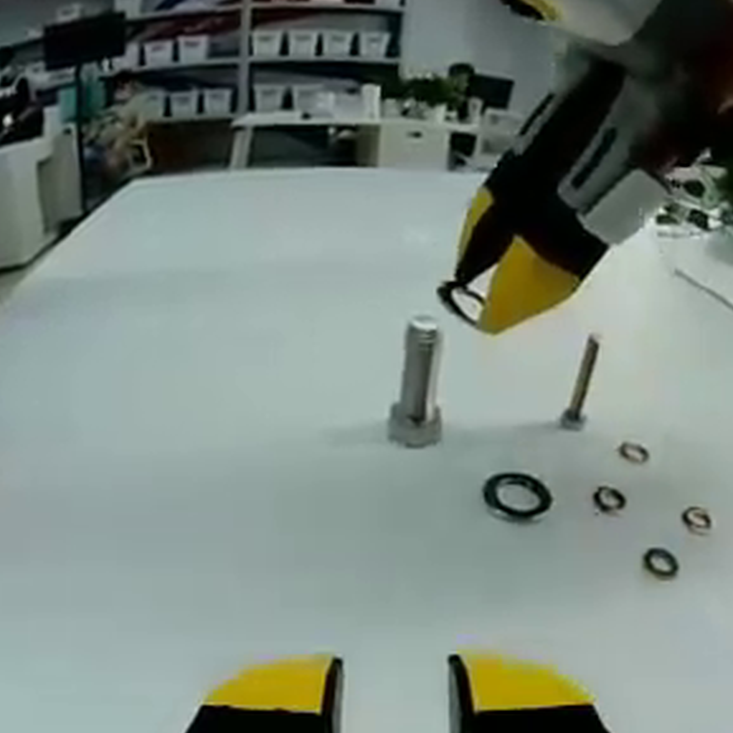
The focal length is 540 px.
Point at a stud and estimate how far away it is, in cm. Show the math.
Location: (417, 381)
Edge pixels: (414, 318), (414, 445)
Apparent size = 445 - 318 = 127 px
Physical size ≈ 7.1 cm
Distance from the camera = focal length * physical size / apparent size = 540 * 7.1 / 127 = 30.2 cm
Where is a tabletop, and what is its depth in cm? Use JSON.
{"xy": [178, 513], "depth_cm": 24.4}
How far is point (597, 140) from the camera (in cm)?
16.4
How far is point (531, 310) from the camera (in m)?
0.205
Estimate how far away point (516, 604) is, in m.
0.213
